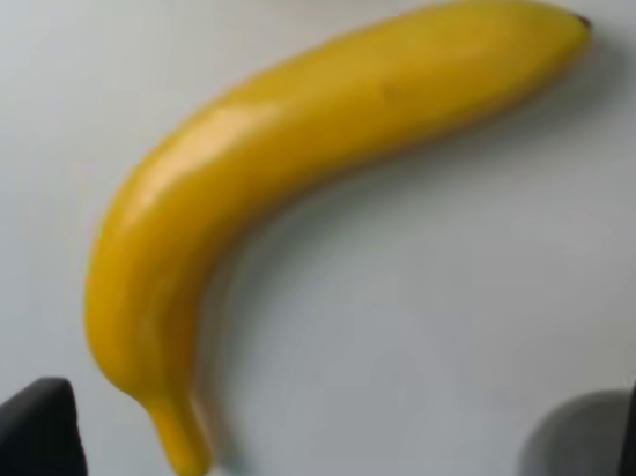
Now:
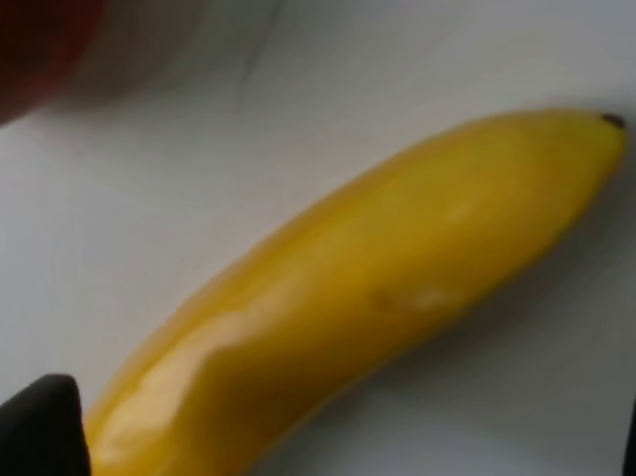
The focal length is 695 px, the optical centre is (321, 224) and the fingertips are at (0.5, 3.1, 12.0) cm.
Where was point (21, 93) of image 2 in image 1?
out of view
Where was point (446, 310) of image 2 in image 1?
[428, 115]
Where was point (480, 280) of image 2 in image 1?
[455, 99]
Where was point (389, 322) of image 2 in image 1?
[387, 111]
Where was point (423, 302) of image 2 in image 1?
[415, 103]
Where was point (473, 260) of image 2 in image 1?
[454, 83]
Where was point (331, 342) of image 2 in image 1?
[343, 115]
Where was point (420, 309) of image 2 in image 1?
[411, 107]
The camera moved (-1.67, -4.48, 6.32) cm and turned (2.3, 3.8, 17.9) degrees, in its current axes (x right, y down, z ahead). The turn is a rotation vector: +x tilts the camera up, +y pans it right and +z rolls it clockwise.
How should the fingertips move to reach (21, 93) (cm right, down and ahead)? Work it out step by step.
Match in image 1: out of view, so can't triangulate
Depth by eye: about 13.5 cm
Right of the camera = (x - centre x) * depth / focal length = (21 - 321) * 13.5 / 695 = -5.8 cm
Down from the camera = (y - centre y) * depth / focal length = (93 - 224) * 13.5 / 695 = -2.5 cm
Offset = (right, down, depth) - fingertips = (-5.8, -2.5, 13.5) - (0.5, 3.1, 12.0) = (-6.3, -5.6, 1.5) cm
Between the fingers? no
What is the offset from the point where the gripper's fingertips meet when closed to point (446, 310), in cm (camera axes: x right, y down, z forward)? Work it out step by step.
Match in image 1: (428, 115)
Lens distortion: small
Without the rotation = (428, 115) rotated by (-2.3, -3.8, -17.9) degrees = (348, 123)
Parallax in y = 123 - 310 = -187 px
Pixels from centre = 123 - 224 = -101 px
Depth = (focal length * move down - pixels from centre * move ahead) / parallax = (695 * (-4.48) - (-101) * 6.32) / (-187) = (-3113.6 - (-638.32)) / (-187) = -2475.28 / (-187) = 13.2 cm
Right of the camera = (x - centre x) * depth / focal length = (446 - 321) * 13.2 / 695 = 2.4 cm
Down from the camera = (y - centre y) * depth / focal length = (310 - 224) * 13.2 / 695 = 1.6 cm
Offset = (right, down, depth) - fingertips = (2.4, 1.6, 13.2) - (0.5, 3.1, 12.0) = (1.9, -1.5, 1.2) cm
Between the fingers? no
